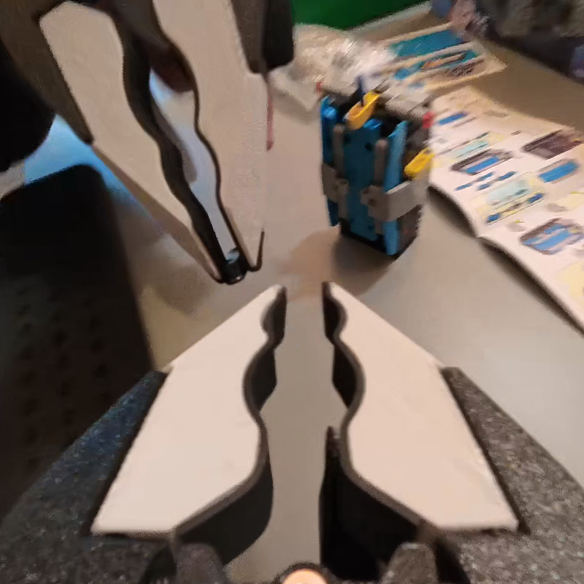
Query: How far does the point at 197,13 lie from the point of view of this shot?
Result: Roughly 143 millimeters
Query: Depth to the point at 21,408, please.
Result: Roughly 263 millimeters
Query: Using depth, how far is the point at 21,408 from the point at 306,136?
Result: Roughly 344 millimeters
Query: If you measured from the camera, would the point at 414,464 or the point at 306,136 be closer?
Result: The point at 414,464
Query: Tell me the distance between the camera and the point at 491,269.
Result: Roughly 298 millimeters
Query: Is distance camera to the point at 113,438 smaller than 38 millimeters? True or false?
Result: False
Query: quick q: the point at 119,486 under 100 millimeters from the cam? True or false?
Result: True
